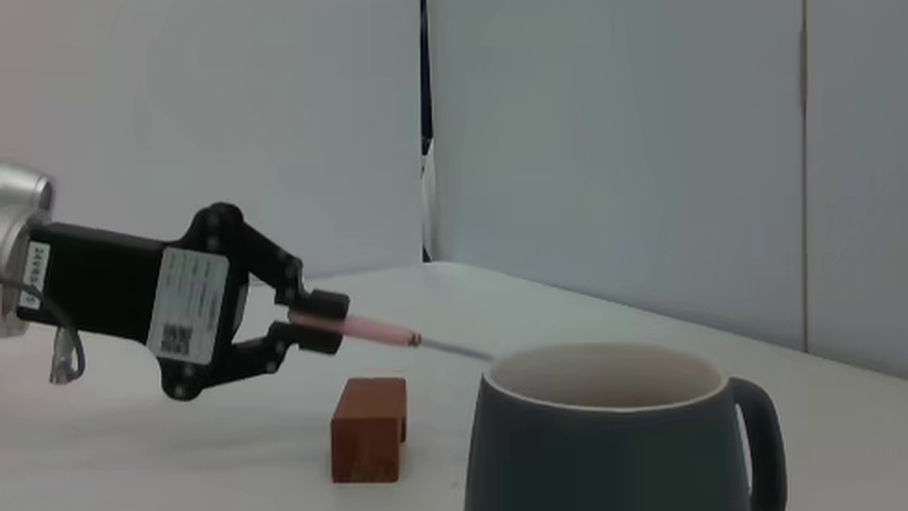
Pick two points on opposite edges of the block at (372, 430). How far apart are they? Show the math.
Physical size ≈ 3.2 cm
Edges: (330, 430), (404, 430)
Size in the image = 404 - 330 = 74 px
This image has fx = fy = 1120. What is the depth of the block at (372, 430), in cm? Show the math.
Distance from the camera = focal length · physical size / size in the image = 1120 · 3.2 / 74 = 48.4 cm
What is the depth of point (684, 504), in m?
0.31
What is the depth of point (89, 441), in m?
0.55
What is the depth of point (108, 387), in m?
0.64
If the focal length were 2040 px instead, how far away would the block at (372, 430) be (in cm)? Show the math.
Distance from the camera = focal length · physical size / size in the image = 2040 · 3.2 / 74 = 88.2 cm
